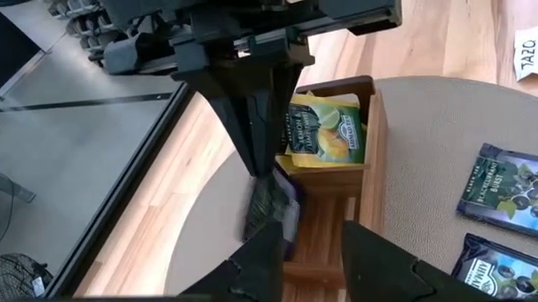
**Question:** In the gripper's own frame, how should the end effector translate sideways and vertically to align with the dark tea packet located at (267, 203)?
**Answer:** left 2.2cm, down 3.2cm

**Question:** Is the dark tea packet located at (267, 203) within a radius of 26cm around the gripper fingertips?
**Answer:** yes

